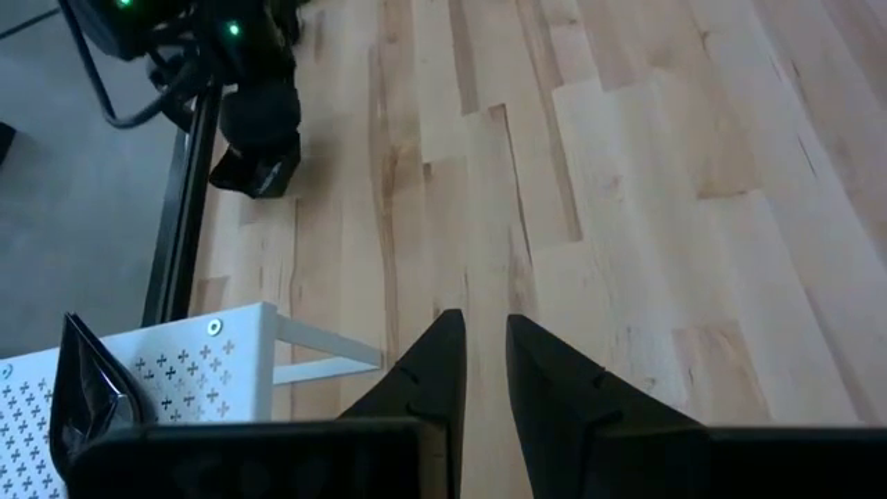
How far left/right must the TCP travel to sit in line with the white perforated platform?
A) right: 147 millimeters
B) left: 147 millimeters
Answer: B) left: 147 millimeters
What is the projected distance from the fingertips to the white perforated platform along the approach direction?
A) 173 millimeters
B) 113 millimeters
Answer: B) 113 millimeters
